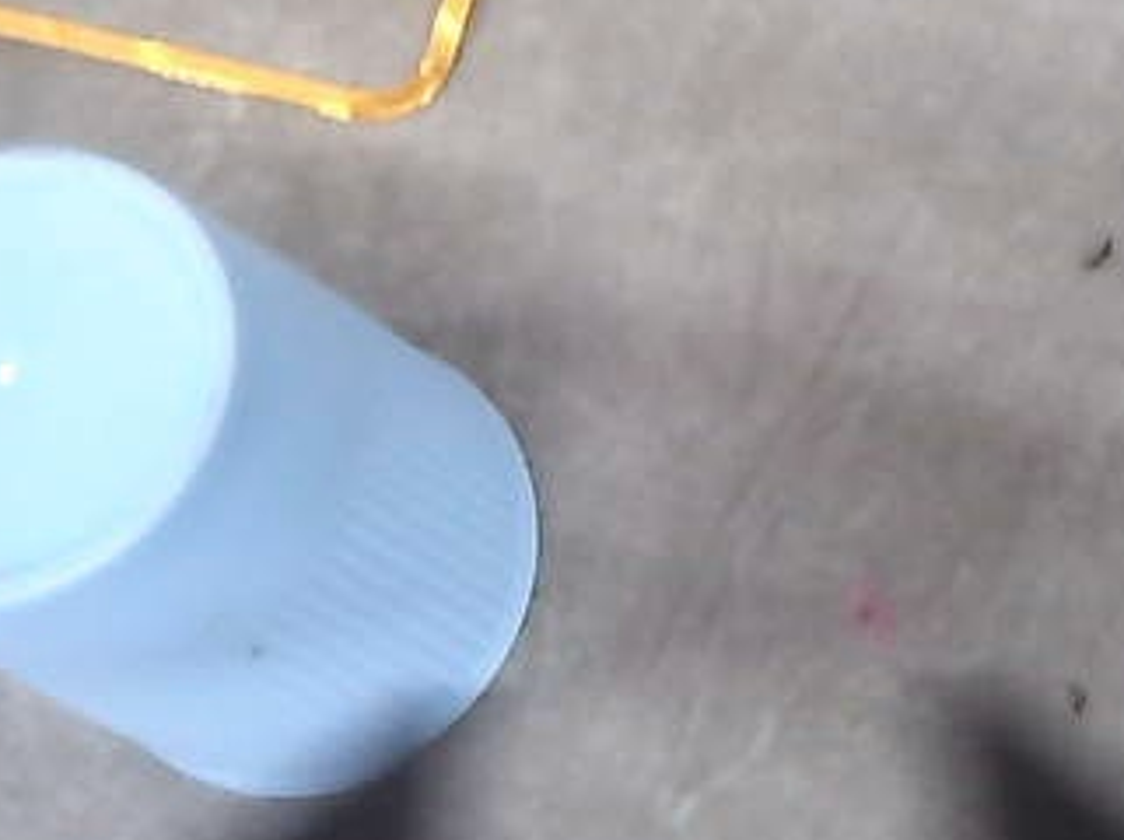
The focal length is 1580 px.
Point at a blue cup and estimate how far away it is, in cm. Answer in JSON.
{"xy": [78, 428], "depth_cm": 18.0}
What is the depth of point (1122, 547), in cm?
27.4
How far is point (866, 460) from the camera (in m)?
0.283
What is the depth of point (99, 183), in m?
0.189
